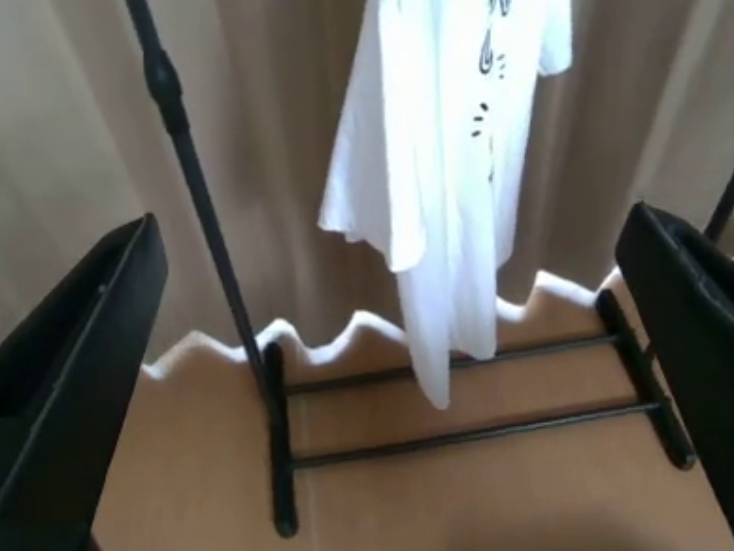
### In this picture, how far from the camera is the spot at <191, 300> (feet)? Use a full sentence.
The distance from the camera to the spot at <191, 300> is 4.2 ft.

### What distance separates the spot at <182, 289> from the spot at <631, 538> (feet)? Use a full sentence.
The distance separating the spot at <182, 289> and the spot at <631, 538> is roughly 3.1 ft.

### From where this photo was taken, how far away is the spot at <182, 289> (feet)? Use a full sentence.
The distance from the camera to the spot at <182, 289> comes out to 4.1 ft.

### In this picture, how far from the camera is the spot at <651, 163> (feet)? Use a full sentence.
In camera coordinates, the spot at <651, 163> has a depth of 3.8 ft.

